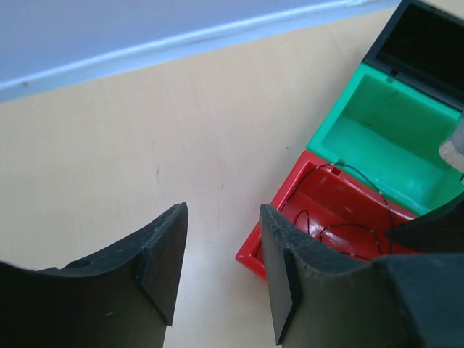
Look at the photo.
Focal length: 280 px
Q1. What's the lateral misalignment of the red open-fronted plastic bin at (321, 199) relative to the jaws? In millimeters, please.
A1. 103 right

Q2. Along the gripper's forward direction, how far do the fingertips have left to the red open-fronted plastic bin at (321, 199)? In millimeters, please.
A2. 98

